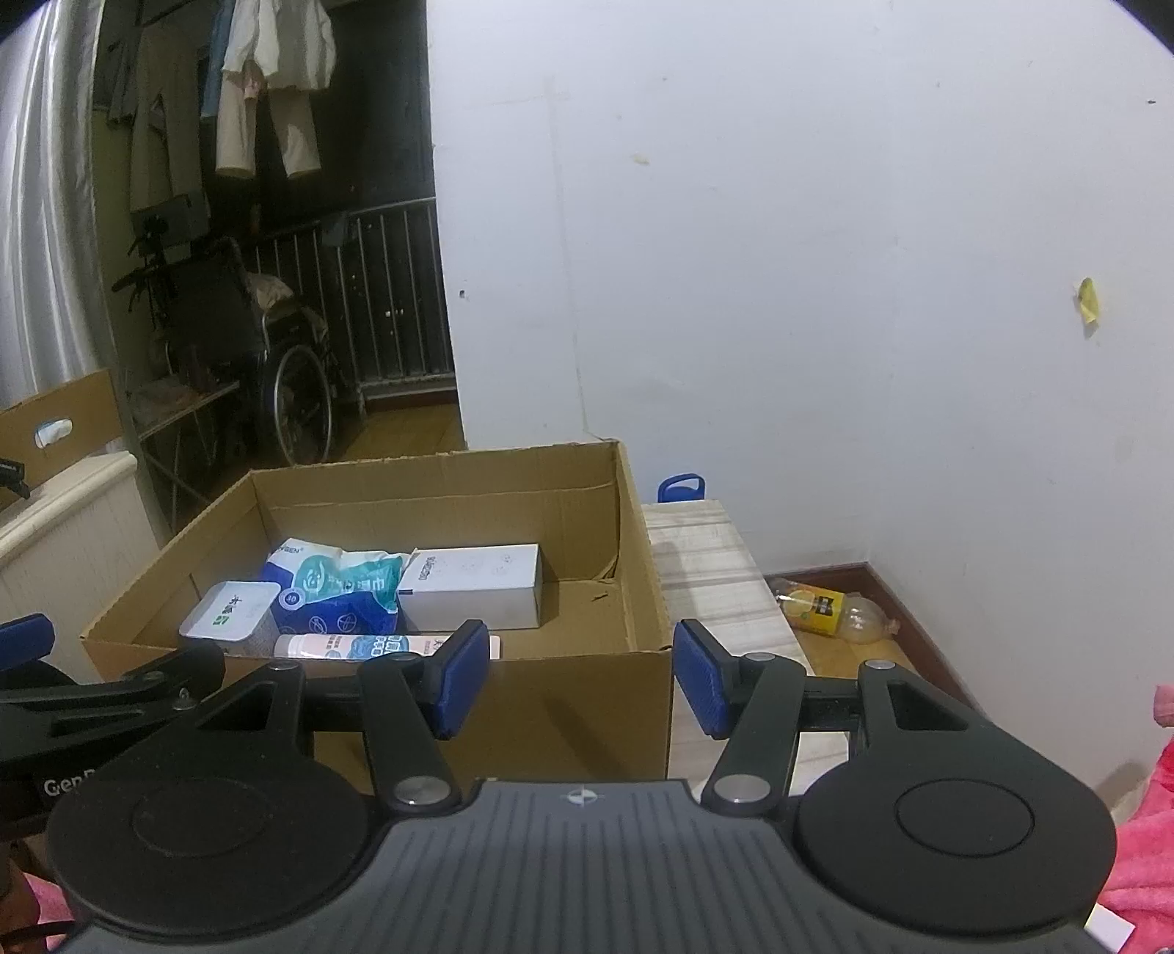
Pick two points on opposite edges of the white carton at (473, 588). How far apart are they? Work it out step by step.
True size ≈ 9.2 cm
Edges: (397, 593), (540, 585)
Apparent size = √((540 − 397)² + (593 − 585)²) = 143 px
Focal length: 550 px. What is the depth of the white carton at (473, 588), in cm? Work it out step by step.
Depth = focal length × true size / apparent size = 550 × 9.2 / 143 = 35.4 cm
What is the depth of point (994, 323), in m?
0.564
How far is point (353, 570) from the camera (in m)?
0.352
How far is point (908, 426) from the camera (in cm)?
77.6
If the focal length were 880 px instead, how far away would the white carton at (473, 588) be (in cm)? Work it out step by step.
Depth = focal length × true size / apparent size = 880 × 9.2 / 143 = 56.6 cm
